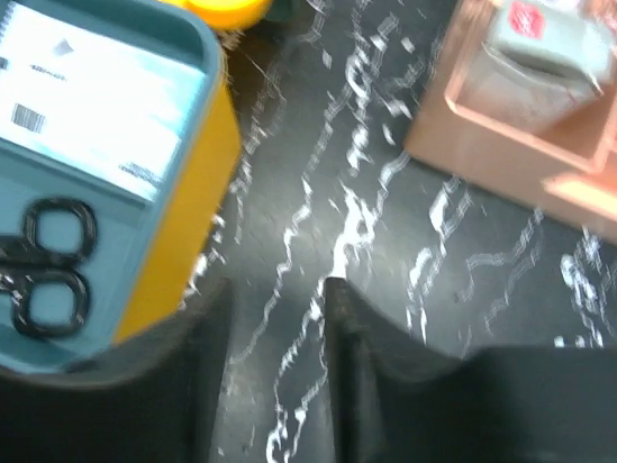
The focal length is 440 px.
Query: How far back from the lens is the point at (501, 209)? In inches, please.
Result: 12.2 inches
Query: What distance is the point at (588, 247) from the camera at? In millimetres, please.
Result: 311 millimetres
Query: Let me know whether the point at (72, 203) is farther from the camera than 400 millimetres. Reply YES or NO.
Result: NO
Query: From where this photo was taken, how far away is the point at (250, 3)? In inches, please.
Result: 7.6 inches
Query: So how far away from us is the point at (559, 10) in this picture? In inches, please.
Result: 7.9 inches
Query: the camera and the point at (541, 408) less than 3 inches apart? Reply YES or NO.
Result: YES
